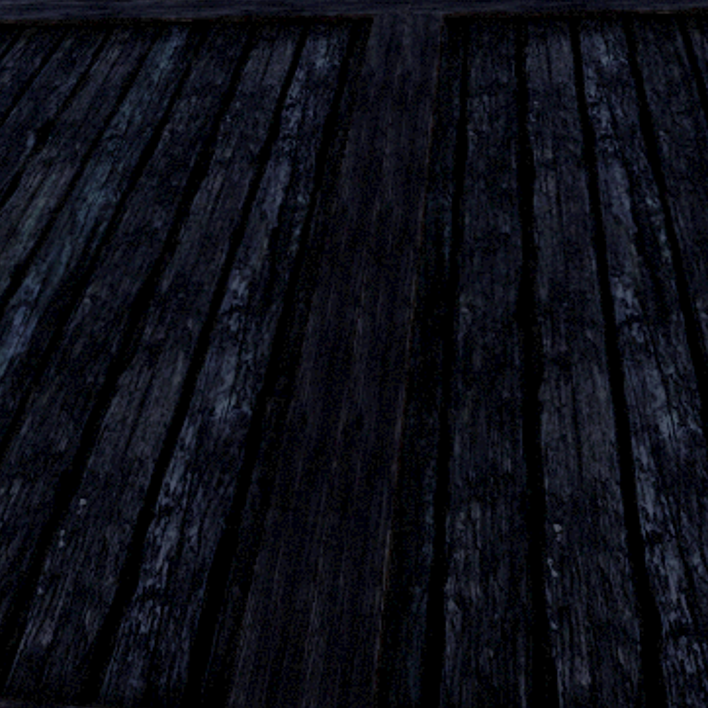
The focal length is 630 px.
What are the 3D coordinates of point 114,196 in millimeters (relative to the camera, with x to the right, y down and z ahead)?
(-845, -571, 2325)

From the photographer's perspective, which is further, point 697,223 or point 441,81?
point 441,81

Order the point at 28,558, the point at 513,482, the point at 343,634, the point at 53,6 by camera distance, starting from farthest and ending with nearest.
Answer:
the point at 53,6
the point at 28,558
the point at 513,482
the point at 343,634

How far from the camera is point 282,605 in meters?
1.44

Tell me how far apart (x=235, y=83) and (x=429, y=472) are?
1.90 m

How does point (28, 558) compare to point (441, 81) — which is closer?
point (28, 558)

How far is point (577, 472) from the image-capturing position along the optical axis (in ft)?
4.99

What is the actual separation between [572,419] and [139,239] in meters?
1.52

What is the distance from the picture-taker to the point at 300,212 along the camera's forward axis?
2154 millimetres

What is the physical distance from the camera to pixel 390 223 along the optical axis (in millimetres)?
2019

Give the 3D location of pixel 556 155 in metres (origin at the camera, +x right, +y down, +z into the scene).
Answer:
(0.73, -0.71, 2.13)

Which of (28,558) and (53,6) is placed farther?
(53,6)

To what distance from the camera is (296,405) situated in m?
1.71

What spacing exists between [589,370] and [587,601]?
0.60 m

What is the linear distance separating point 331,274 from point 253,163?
0.67 metres

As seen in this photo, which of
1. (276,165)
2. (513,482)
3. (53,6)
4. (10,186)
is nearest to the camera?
(513,482)

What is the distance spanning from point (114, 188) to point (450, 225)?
1.24 m

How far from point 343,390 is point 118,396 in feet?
2.12

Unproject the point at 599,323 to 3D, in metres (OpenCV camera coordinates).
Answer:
(0.71, -0.09, 1.74)

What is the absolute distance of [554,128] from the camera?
221cm

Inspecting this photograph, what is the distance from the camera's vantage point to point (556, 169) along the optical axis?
82.5 inches

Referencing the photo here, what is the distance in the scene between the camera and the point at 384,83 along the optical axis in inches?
95.9

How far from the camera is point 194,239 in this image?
2150mm
